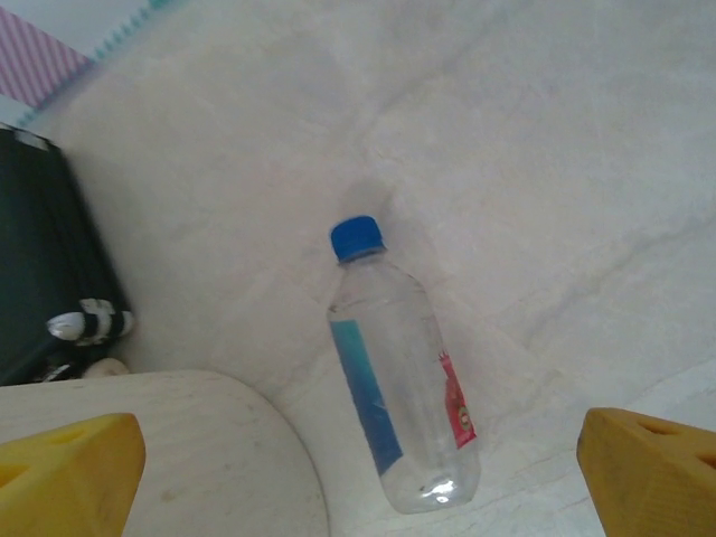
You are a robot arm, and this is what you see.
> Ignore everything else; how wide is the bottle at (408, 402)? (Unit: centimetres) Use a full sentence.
The bottle at (408, 402) is roughly 5.7 centimetres across.
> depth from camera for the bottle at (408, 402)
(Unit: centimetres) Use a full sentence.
The bottle at (408, 402) sits 22.7 centimetres from the camera.
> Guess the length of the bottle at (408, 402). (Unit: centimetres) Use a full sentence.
The maximum extent of the bottle at (408, 402) is roughly 16.0 centimetres.
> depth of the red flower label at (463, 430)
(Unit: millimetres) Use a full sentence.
The red flower label at (463, 430) lies at roughly 246 millimetres from the camera.
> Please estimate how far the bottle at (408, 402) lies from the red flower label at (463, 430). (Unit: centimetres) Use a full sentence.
A straight line from the bottle at (408, 402) to the red flower label at (463, 430) would be 4.4 centimetres long.
